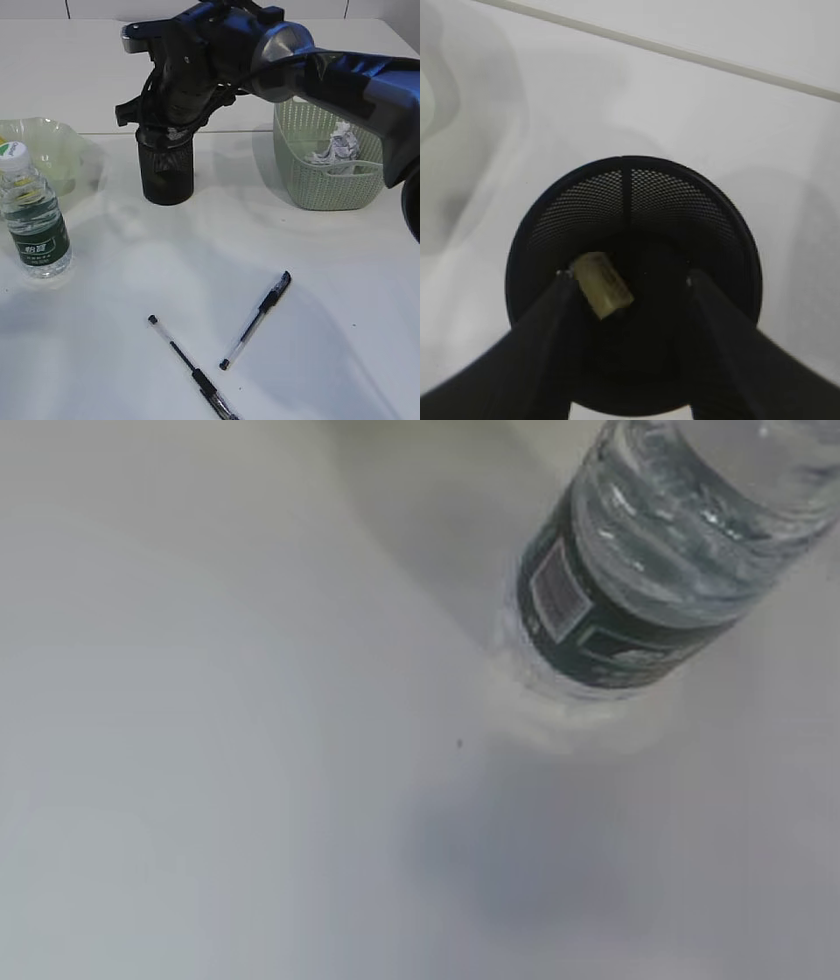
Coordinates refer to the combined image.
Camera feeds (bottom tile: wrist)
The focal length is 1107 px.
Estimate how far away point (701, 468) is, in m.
0.248
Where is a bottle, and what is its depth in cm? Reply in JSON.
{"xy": [681, 527], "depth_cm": 26.2}
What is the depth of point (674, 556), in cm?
26.9
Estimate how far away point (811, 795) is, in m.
0.374
